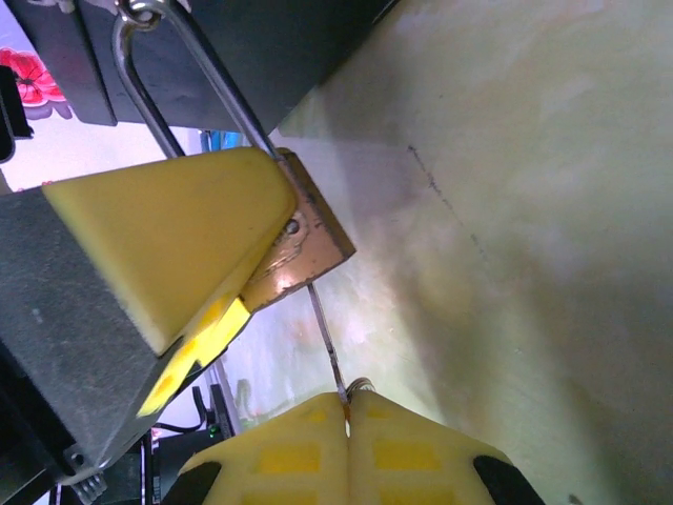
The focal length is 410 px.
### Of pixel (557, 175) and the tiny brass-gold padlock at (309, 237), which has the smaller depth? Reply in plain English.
Should be pixel (557, 175).

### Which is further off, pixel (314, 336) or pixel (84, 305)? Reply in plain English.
Pixel (314, 336).

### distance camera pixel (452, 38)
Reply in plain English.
Roughly 85 mm.

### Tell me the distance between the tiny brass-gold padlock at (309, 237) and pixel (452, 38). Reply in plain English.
~51 mm

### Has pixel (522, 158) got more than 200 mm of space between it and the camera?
no

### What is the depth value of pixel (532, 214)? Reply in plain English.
It's roughly 69 mm from the lens.

